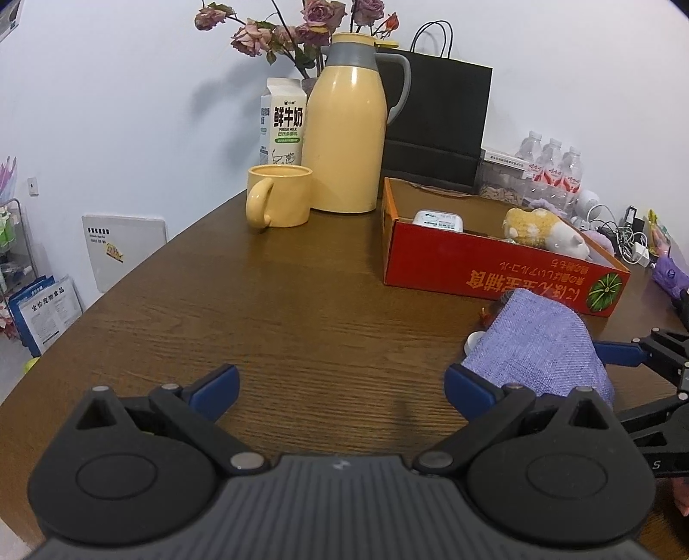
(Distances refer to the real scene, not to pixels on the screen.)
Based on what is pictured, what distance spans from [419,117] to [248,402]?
0.591 m

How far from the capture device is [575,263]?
285 millimetres

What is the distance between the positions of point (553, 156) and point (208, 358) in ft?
2.664

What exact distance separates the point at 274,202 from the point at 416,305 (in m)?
0.238

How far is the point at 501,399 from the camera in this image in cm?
9.3

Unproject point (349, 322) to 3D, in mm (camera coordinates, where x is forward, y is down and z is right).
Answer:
(268, 29, 5)

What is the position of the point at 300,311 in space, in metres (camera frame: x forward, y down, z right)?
(0.275, 0.021, -0.036)

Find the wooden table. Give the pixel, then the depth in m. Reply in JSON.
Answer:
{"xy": [301, 310], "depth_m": 0.275}

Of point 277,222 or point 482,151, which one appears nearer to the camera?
point 277,222

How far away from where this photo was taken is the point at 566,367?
175 millimetres

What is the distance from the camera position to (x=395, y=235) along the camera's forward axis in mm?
296

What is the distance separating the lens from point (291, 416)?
0.181 metres

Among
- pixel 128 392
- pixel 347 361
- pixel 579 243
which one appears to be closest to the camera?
pixel 128 392

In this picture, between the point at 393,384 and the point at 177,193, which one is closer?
the point at 393,384

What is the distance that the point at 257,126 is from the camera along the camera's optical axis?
0.694 m

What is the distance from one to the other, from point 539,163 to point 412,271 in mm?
572

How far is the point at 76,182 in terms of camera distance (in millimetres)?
804

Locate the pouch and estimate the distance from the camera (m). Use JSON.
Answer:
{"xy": [538, 345], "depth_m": 0.191}

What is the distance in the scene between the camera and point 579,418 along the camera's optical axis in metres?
0.075
